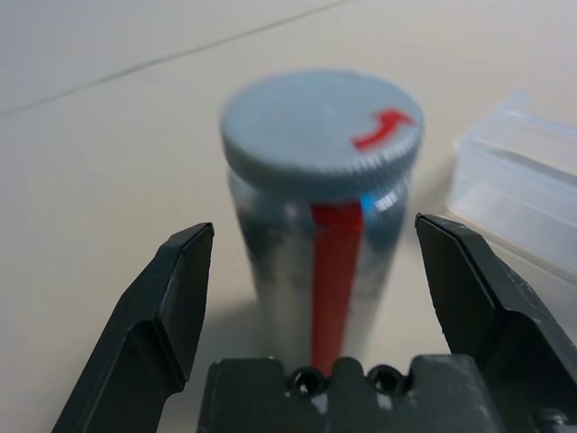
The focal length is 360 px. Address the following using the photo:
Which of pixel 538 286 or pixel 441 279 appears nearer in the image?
pixel 441 279

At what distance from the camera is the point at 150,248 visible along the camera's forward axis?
20.8 centimetres

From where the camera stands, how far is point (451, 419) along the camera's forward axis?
55 mm

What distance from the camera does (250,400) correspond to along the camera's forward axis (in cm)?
5.8

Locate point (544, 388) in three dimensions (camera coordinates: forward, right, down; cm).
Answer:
(6.9, 5.0, 3.3)

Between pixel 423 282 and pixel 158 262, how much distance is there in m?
0.148

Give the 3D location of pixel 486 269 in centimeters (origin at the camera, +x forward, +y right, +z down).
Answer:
(8.8, 4.9, 1.3)

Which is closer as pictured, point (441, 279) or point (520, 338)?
point (520, 338)

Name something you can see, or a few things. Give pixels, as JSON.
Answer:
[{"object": "grey cap", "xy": [323, 127]}]

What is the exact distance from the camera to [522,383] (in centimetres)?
7.4

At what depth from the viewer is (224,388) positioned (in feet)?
0.197

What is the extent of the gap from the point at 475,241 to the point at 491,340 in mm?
28

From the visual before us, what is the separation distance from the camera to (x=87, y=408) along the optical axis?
0.062 meters

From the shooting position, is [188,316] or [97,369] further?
[188,316]

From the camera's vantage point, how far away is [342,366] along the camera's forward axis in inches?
2.50

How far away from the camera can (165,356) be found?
8.4 centimetres

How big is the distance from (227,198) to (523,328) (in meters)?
0.194
